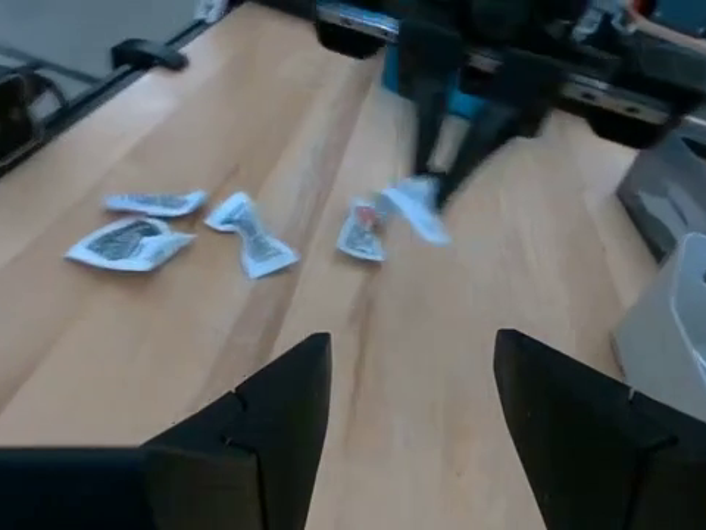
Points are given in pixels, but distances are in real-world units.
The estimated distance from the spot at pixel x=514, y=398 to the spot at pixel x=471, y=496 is 15.1 cm.
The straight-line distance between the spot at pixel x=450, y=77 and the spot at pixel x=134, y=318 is 19.0 cm.
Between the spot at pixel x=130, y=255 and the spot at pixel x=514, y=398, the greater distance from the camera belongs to the spot at pixel x=130, y=255.
